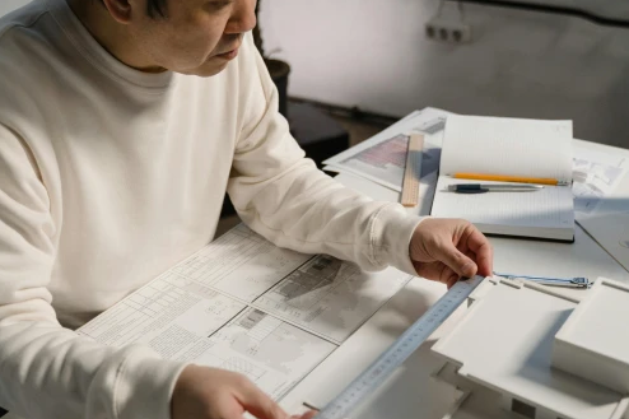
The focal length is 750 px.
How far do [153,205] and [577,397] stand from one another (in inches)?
25.4

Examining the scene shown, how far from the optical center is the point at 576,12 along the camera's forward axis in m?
2.34

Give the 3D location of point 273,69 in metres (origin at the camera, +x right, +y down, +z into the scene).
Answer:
(-0.13, -0.42, 2.27)

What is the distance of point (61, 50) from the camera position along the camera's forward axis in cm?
93

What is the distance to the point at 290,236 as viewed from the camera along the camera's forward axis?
113 cm

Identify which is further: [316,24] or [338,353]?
[316,24]

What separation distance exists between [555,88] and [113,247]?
73.3 inches

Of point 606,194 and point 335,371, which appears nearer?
point 335,371

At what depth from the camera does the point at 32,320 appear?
824 millimetres

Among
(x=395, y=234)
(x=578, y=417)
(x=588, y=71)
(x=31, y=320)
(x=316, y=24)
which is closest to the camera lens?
(x=578, y=417)

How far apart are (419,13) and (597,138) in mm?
749

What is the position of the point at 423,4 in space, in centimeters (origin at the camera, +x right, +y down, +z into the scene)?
(38, -72, 264)

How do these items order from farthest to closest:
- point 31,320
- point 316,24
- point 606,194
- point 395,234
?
point 316,24, point 606,194, point 395,234, point 31,320

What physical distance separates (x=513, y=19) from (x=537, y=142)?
123 centimetres

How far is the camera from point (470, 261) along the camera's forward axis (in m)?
0.97

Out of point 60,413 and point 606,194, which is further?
point 606,194

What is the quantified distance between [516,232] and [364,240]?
28 centimetres

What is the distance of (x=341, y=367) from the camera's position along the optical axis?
2.86 ft

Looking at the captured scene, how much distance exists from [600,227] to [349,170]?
1.48 feet

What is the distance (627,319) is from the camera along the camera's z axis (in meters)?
0.73

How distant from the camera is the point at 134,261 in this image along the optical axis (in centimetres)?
108

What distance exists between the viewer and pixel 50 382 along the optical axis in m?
0.75

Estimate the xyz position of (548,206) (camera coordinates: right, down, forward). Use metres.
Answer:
(0.38, 0.00, 1.23)
